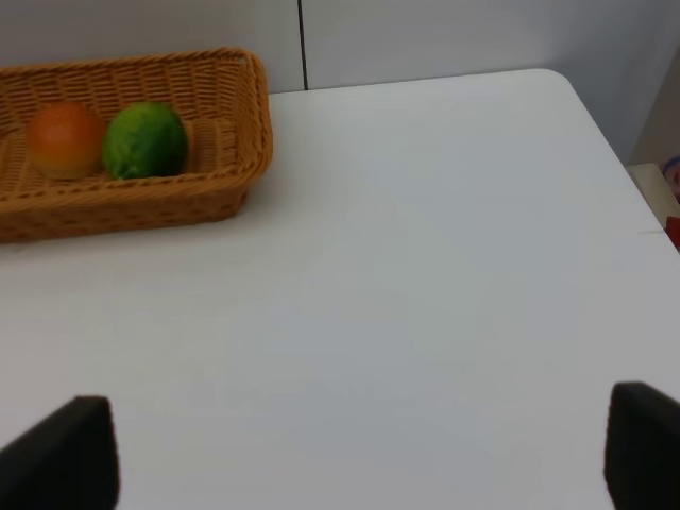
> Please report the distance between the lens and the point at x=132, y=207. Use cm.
48.5 cm
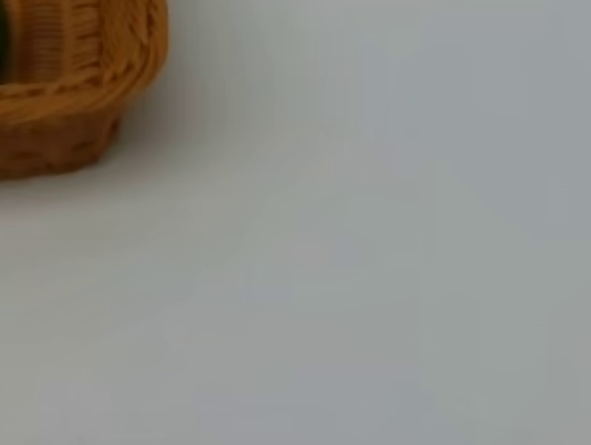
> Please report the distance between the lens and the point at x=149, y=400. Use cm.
43.4 cm
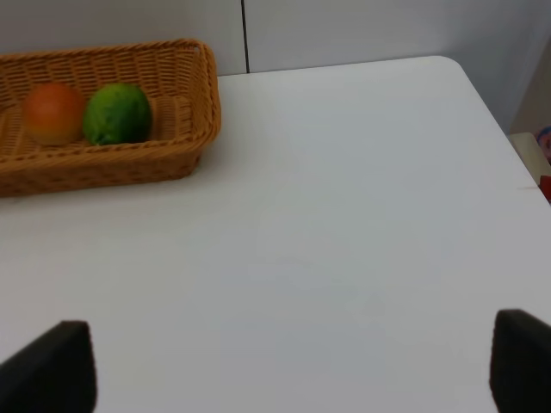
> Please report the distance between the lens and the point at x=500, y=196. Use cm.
49.1 cm
